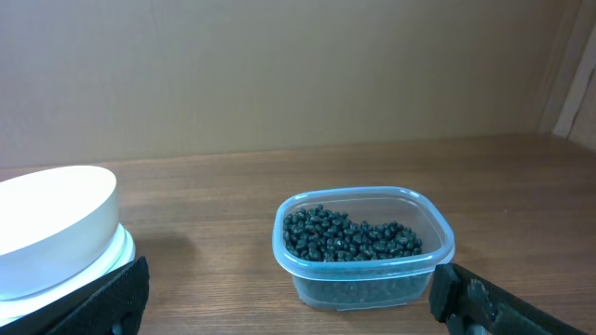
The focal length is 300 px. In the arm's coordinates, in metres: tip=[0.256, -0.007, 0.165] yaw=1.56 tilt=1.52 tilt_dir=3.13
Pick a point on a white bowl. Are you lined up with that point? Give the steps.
White bowl: pixel (59, 201)
Spot straight below the gripper: below the picture
Offset right in the picture ≈ -0.298 m
Offset up in the picture ≈ 0.238 m
Picture right, in the arm's axes = (cos(yaw), sin(yaw)) = (cos(1.56), sin(1.56)) = (0.011, 1.000)
Picture up, in the arm's axes = (-sin(yaw), cos(yaw)) = (-1.000, 0.011)
Move = offset right * picture right + offset up * picture up = -0.298 * (0.011, 1.000) + 0.238 * (-1.000, 0.011) = (-0.241, -0.295) m
Target = tip + move = (0.256, -0.007) + (-0.241, -0.295) = (0.015, -0.302) m
Distance to move = sqrt((-0.241)^2 + (-0.295)^2) = 0.381 m
Lined up (within 0.02 m)? 0.381 >= 0.02, so no
